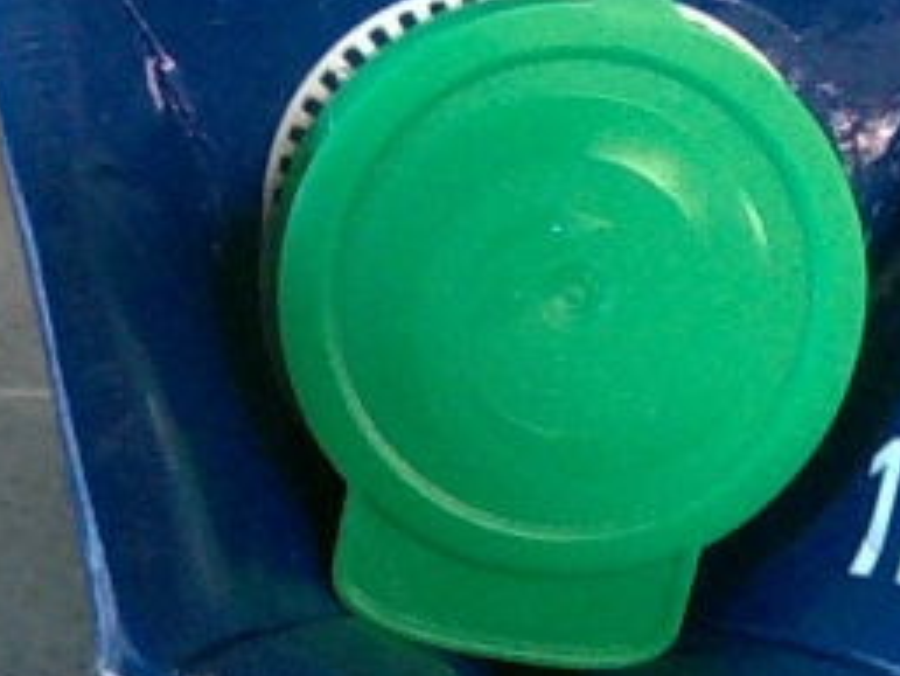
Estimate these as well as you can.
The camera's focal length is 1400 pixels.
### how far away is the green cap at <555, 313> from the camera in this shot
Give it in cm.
7.0

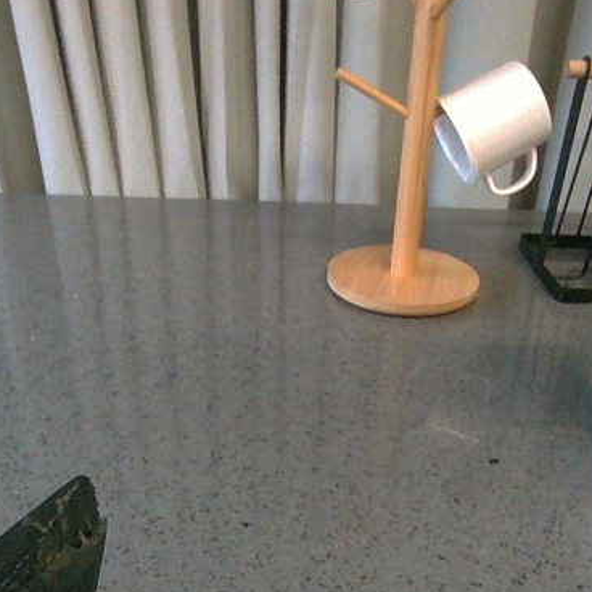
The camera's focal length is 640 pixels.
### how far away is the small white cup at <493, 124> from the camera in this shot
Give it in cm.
45.3

